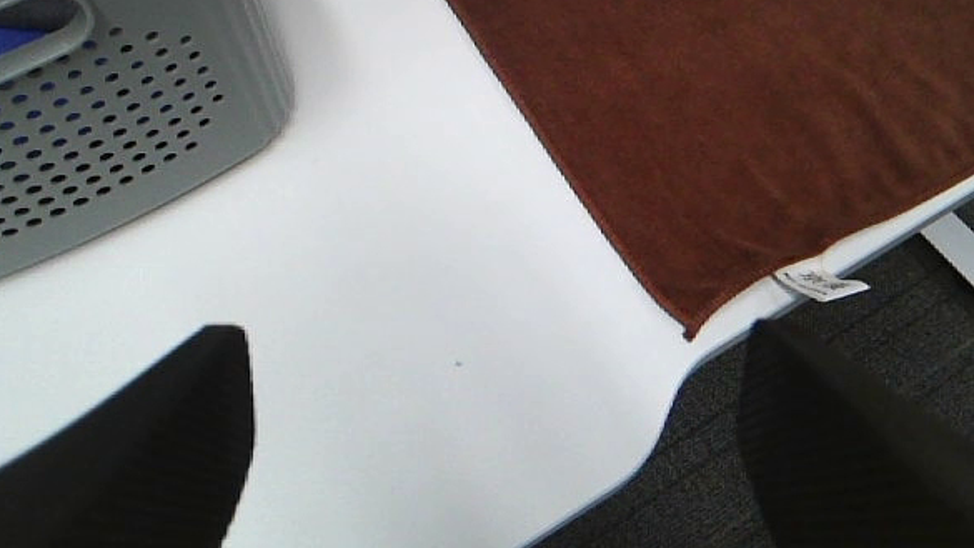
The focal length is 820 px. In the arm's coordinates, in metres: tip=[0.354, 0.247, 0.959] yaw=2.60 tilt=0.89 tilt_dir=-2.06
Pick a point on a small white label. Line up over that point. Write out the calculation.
Small white label: pixel (823, 285)
Spot straight below the gripper: (517, 546)
Error right in the picture ≈ 0.140 m
Error up in the picture ≈ 0.107 m
Picture right, in the arm's axes = (cos(yaw), sin(yaw)) = (cos(2.60), sin(2.60)) = (-0.857, 0.516)
Picture up, in the arm's axes = (-sin(yaw), cos(yaw)) = (-0.516, -0.857)
Move = error right × picture right + error up × picture up = 0.140 × (-0.857, 0.516) + 0.107 × (-0.516, -0.857) = (-0.175, -0.019) m
Target = tip + move = (0.354, 0.247) + (-0.175, -0.019) = (0.179, 0.228) m
Length of the move = √((-0.175)² + (-0.019)²) = 0.176 m
Lined up to begin with (within 0.02 m)? 0.176 ≥ 0.02, so no
